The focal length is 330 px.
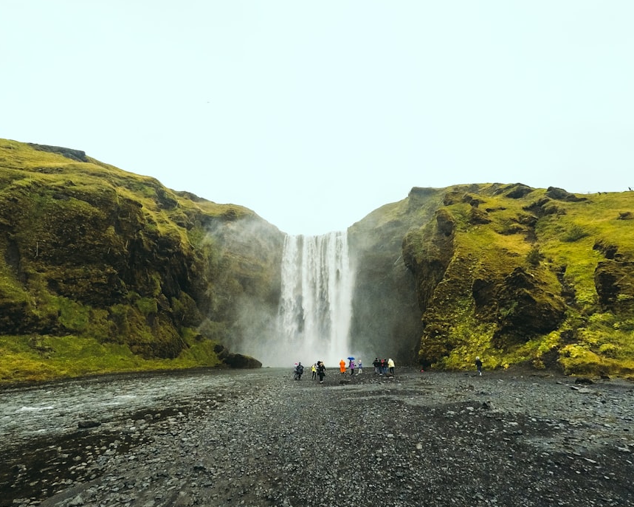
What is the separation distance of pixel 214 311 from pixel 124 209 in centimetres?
2814

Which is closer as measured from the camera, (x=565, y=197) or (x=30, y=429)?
(x=30, y=429)

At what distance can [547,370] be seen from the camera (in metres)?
29.3

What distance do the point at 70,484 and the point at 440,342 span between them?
130 feet

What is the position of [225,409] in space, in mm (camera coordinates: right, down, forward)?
(-5333, 9162, 19090)

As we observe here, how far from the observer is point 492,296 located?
132ft

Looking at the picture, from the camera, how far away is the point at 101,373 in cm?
4276

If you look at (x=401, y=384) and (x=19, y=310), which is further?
(x=19, y=310)

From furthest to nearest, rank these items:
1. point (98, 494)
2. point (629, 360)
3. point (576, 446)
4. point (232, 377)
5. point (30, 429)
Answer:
point (232, 377) → point (629, 360) → point (30, 429) → point (576, 446) → point (98, 494)

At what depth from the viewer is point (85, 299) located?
51792mm

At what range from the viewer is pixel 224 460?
10768 millimetres

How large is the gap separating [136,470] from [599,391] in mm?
25134

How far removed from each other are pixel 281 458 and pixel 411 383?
20195 millimetres

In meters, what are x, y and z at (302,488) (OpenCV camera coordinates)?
(-0.39, 6.21, 8.59)

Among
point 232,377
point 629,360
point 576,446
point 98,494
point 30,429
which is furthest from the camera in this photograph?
point 232,377

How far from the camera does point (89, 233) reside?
183 ft

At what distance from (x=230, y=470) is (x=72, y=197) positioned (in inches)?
2512

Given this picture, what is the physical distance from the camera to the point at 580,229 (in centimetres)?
4829

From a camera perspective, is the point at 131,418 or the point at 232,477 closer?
the point at 232,477

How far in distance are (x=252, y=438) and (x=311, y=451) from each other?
9.74ft

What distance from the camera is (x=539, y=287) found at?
121 ft

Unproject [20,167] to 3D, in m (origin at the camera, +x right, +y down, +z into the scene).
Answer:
(-53.55, -15.48, 59.58)

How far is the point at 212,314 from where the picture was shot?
74131 mm
